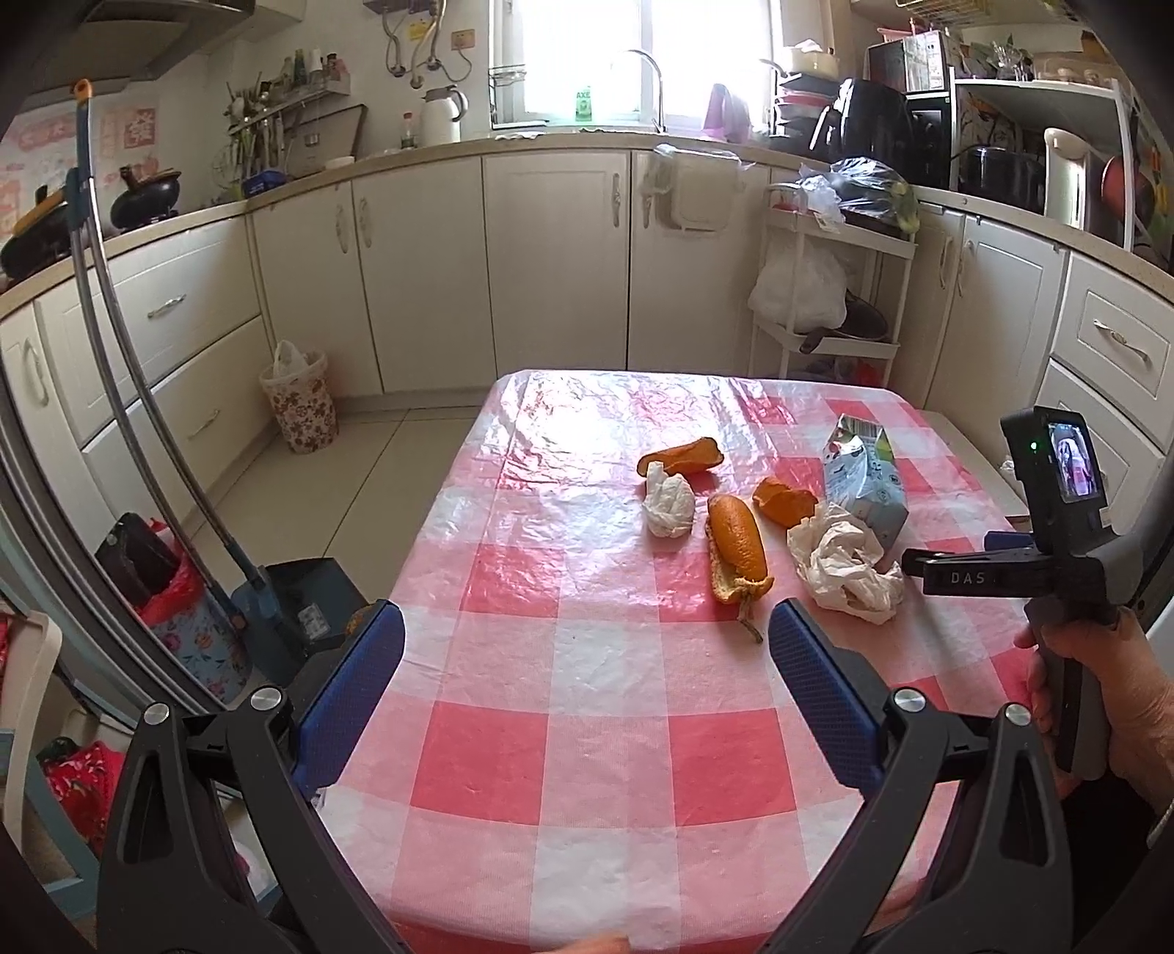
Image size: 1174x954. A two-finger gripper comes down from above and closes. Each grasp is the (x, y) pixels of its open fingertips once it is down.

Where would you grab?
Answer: [[696, 569], [770, 569]]

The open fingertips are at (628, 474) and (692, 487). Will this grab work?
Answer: Yes

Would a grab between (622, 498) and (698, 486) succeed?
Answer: Yes

